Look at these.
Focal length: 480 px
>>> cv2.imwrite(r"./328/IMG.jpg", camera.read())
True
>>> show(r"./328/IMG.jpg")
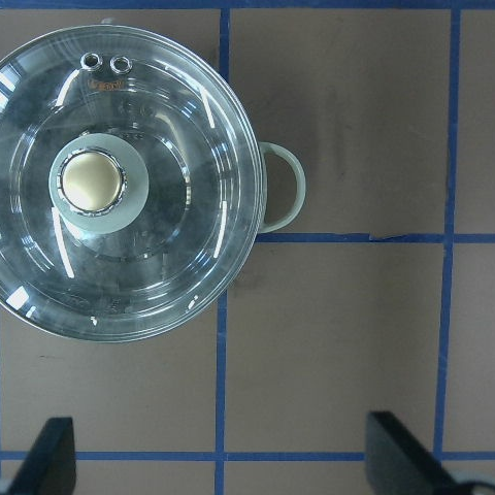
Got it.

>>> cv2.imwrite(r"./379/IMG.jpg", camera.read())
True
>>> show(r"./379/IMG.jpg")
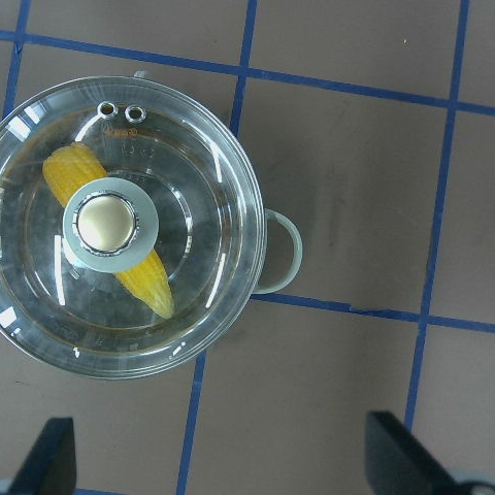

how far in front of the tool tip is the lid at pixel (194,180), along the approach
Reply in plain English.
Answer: About 0.27 m.
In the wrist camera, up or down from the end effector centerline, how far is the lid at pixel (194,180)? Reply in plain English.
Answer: Looks like 0.09 m up.
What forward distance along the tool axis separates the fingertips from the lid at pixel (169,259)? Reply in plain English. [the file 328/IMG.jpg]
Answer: About 0.28 m, forward only.
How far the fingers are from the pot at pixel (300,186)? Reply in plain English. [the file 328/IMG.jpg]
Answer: Roughly 0.24 m.
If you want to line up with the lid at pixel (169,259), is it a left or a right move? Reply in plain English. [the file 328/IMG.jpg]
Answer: left
